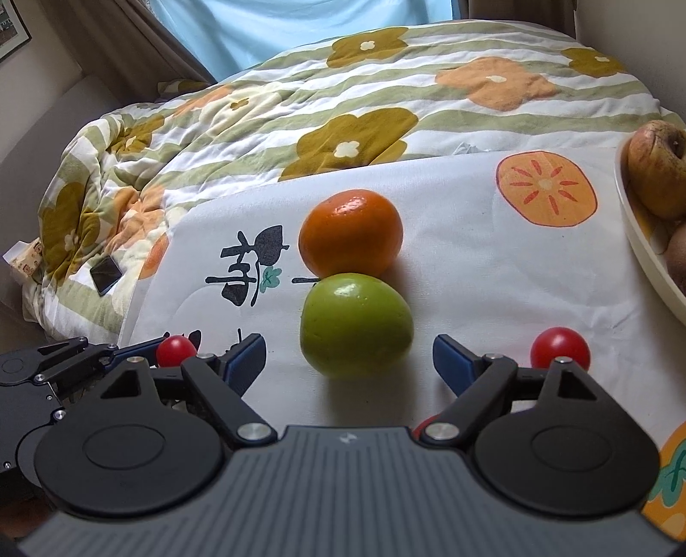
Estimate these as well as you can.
The true width of the green apple is 5.4 centimetres.
The straight-line distance between the orange at pixel (x=353, y=231) and the small red tomato at pixel (x=558, y=341) is 12.3 centimetres.
